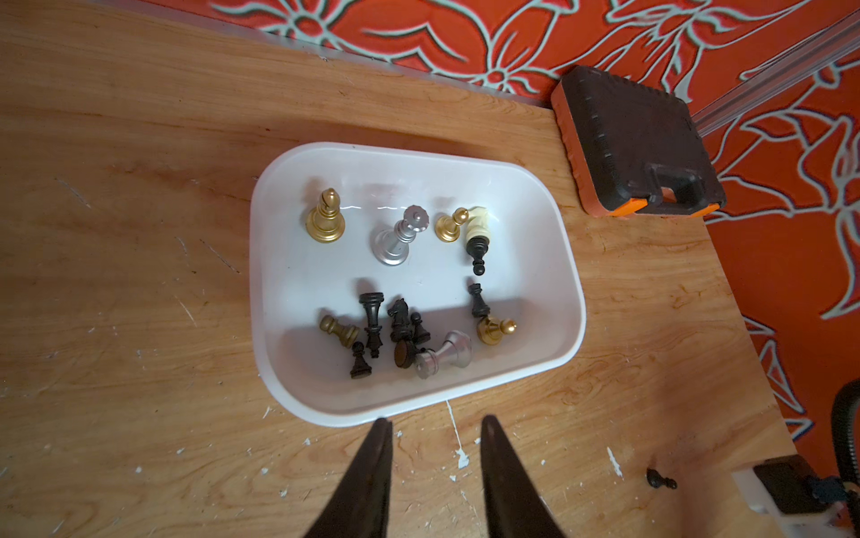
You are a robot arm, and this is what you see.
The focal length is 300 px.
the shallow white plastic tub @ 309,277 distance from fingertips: 17.0 cm.
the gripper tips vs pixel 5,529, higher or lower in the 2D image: Higher.
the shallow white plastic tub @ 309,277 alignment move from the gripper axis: Left: 9.6 cm / down: 2.7 cm.
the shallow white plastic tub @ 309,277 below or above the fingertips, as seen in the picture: Above.
